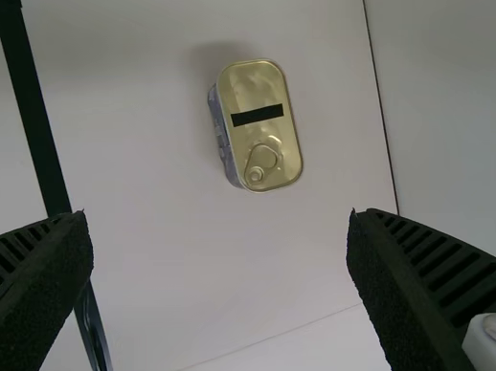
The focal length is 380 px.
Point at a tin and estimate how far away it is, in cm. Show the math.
Position in the image: (259, 126)
Edges: (240, 61), (268, 190)
Apparent span = √((268 − 240)² + (190 − 61)²) = 132 px
Real span ≈ 10.1 cm
Distance = focal length × real span / apparent span = 380 × 10.1 / 132 = 29.1 cm
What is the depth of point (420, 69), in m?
0.33
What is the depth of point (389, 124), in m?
0.38
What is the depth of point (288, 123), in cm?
30.1
